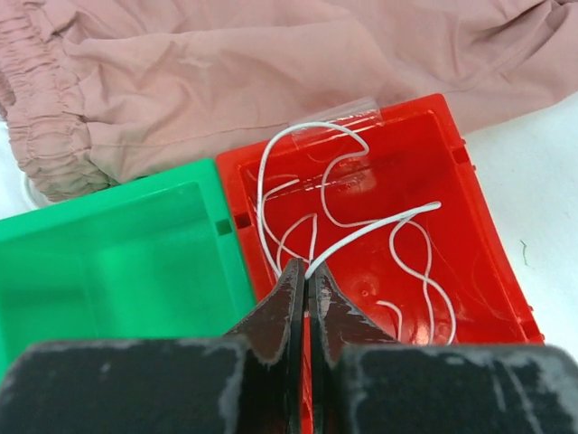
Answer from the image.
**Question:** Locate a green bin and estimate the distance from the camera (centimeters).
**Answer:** column 97, row 197, 19 centimetres

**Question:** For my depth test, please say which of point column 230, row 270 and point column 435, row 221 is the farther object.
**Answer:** point column 435, row 221

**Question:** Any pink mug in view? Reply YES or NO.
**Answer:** NO

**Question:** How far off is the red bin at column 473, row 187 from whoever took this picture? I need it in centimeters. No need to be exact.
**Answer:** 18

